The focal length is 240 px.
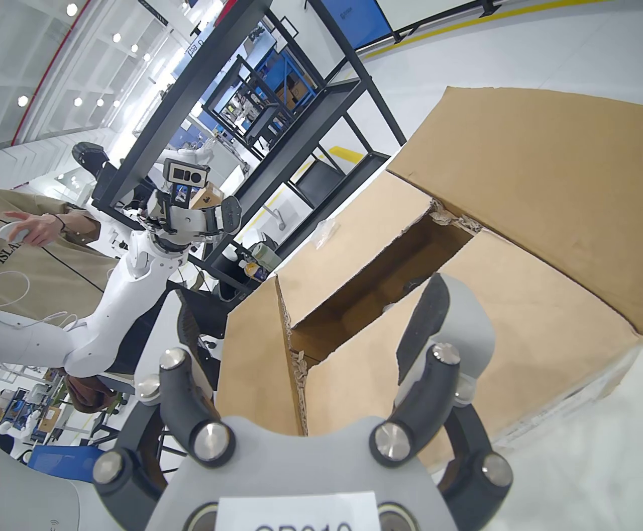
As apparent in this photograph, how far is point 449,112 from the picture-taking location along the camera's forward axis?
274 mm

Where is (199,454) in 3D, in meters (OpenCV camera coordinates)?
(-0.027, 0.044, 0.056)

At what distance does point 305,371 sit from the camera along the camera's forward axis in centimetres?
28.0

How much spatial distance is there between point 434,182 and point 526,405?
204 millimetres

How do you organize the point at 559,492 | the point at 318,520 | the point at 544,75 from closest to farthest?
the point at 318,520
the point at 559,492
the point at 544,75

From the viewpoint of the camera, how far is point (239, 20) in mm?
546

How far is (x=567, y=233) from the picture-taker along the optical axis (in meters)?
0.143

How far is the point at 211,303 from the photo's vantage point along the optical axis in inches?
38.16

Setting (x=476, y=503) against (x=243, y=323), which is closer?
(x=476, y=503)

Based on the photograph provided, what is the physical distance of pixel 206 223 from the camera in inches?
15.88

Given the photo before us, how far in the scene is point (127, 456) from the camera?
0.209 feet

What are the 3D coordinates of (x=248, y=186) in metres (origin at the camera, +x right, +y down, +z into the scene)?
(-0.262, -0.302, 0.953)

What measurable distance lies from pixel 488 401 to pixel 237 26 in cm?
86.9

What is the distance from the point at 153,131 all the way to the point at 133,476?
0.755 metres

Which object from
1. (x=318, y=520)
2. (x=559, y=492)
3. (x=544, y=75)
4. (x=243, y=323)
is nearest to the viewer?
(x=318, y=520)

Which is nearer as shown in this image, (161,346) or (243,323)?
(161,346)

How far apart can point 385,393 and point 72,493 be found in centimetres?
52.6

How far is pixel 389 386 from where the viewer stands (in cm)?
19.6

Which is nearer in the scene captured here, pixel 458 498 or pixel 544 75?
pixel 458 498

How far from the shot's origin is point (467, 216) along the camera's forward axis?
20.9cm

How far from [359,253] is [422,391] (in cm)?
23.1

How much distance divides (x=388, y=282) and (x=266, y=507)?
379 millimetres

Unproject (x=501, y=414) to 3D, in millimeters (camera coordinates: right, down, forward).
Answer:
(108, 86, 135)
